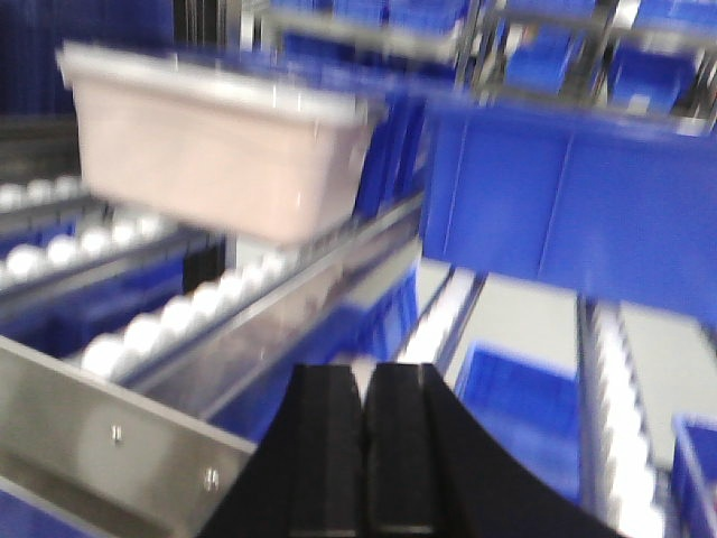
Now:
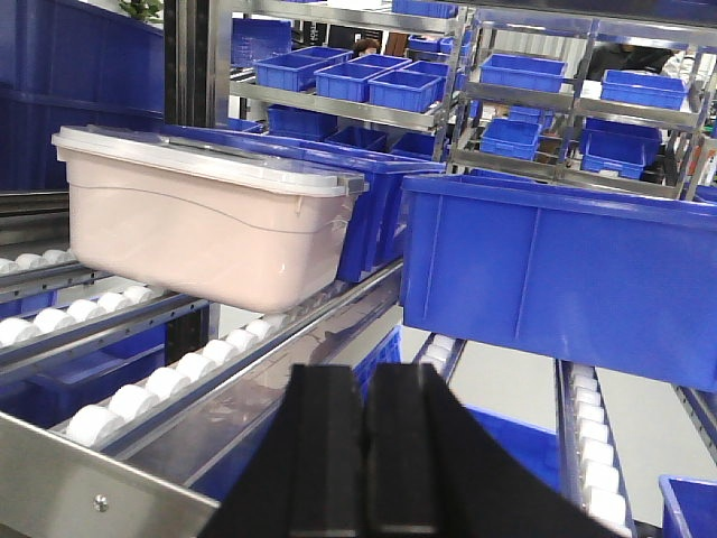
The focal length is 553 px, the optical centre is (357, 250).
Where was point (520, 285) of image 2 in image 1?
[546, 220]
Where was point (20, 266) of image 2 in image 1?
[32, 196]
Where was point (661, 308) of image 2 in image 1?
[694, 245]
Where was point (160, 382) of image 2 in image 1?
[176, 317]
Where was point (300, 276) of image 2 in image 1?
[317, 209]
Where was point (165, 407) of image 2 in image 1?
[180, 342]
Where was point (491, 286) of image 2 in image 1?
[515, 221]
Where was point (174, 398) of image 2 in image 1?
[189, 333]
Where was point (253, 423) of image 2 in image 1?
[270, 358]
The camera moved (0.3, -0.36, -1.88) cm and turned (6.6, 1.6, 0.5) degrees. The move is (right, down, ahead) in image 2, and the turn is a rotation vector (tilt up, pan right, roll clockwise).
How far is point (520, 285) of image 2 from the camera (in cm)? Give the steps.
In image 1: (546, 220)
Lens distortion: small
Corrected for the turn = (546, 220) rotated by (-6.6, -1.6, -0.5) degrees = (529, 282)
Shift in x = 529 - 520 = 9 px, too small to triangulate
Depth by eye ≈ 57.9 cm
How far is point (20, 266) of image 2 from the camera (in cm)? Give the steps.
In image 1: (32, 196)
Lens distortion: small
Corrected for the turn = (32, 196) rotated by (-6.6, -1.6, -0.5) degrees = (12, 262)
Shift in x = 12 - 20 = -8 px, too small to triangulate
Depth by eye ≈ 59.4 cm
